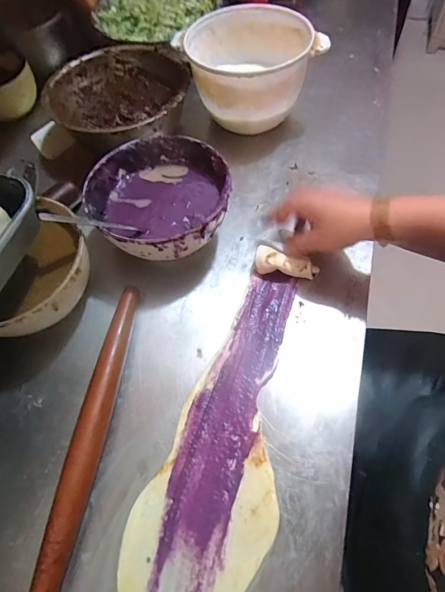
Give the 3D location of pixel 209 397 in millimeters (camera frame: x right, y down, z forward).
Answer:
(-14, 114, 399)

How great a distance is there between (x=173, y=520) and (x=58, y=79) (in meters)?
0.678

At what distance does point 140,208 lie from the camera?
19.48 inches

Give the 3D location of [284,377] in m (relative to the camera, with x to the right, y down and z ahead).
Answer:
(0.070, 0.093, 0.405)

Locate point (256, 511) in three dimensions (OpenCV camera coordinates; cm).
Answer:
(3.3, 20.8, 33.5)

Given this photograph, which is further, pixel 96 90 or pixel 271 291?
pixel 96 90

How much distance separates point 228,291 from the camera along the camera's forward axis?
1.583ft

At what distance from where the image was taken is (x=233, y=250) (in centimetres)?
51.6

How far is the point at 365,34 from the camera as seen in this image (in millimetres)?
820

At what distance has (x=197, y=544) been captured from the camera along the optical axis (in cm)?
32.9

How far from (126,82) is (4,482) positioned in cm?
66.0

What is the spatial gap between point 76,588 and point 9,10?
967mm

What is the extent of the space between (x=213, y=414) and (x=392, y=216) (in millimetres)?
279

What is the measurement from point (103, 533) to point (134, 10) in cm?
92.0

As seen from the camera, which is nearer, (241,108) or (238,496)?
(238,496)

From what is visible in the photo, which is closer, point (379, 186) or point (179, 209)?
point (179, 209)

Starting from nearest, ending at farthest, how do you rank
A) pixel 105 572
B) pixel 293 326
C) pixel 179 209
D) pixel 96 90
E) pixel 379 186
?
pixel 105 572 → pixel 293 326 → pixel 179 209 → pixel 379 186 → pixel 96 90

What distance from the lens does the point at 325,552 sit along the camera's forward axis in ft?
1.031

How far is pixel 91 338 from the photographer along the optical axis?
18.02 inches

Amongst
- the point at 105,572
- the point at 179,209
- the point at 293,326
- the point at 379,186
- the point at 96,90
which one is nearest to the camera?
the point at 105,572

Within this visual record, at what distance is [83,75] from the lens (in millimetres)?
676

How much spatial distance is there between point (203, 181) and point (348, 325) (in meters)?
0.269

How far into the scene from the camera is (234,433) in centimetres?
37.6
